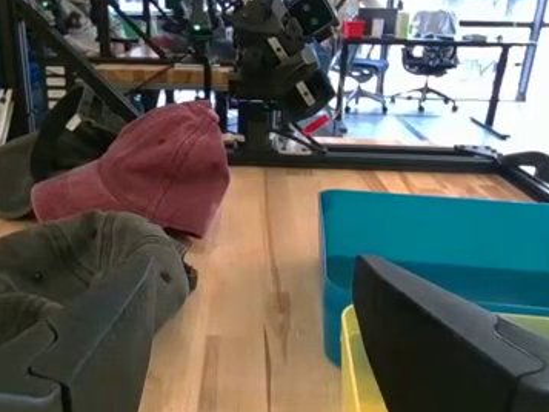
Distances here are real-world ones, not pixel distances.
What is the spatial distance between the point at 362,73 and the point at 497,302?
3371mm

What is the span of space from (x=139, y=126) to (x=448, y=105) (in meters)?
3.736

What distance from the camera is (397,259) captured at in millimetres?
508

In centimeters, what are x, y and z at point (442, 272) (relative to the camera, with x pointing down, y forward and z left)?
(6.3, 49.2, -15.6)

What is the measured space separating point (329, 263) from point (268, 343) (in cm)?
13.9

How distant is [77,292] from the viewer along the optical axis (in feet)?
1.300

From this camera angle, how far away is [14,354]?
0.201 feet

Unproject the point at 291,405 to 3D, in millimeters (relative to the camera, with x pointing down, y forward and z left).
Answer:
(126, 322, -10)

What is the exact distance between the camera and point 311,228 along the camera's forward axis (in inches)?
22.40

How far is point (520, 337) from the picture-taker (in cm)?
7.5

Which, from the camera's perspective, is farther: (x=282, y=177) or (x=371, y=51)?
(x=371, y=51)

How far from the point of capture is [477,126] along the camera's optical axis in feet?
11.896

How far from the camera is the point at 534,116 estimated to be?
12.719 feet

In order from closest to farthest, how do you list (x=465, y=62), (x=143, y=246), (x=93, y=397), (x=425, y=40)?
(x=93, y=397) < (x=143, y=246) < (x=425, y=40) < (x=465, y=62)

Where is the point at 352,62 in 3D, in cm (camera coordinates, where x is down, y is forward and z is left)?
(-102.1, 363.3, -54.5)

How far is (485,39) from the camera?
11.686 feet

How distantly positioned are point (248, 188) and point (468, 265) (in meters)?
0.288

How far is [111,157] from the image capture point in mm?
518

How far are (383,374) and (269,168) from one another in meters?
0.671

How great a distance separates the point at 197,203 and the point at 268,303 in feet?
0.437

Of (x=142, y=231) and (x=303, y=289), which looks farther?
(x=303, y=289)

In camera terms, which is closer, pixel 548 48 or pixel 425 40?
pixel 425 40

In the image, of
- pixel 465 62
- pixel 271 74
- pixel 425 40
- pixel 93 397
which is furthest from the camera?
pixel 465 62
